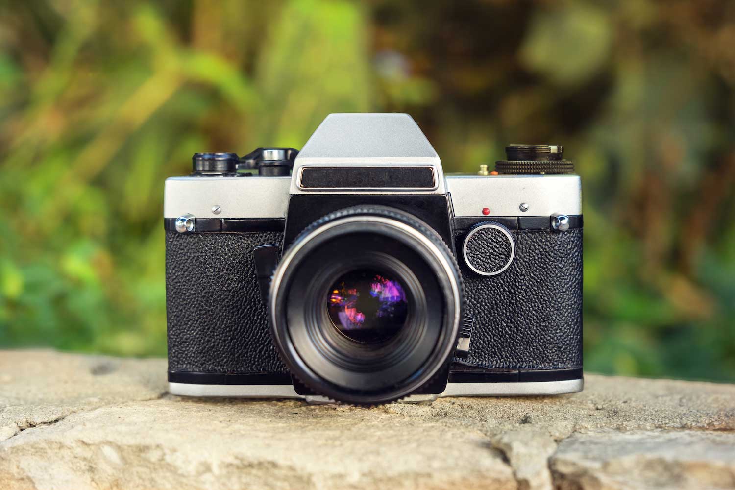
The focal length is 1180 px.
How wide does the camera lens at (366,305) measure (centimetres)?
6.3 cm
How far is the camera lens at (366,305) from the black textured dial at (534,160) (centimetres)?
8.5 cm
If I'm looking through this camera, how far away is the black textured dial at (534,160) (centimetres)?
42.0 cm
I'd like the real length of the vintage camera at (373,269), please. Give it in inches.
5.6 in
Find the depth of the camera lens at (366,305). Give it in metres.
0.384 m
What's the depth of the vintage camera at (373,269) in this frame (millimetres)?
380 mm
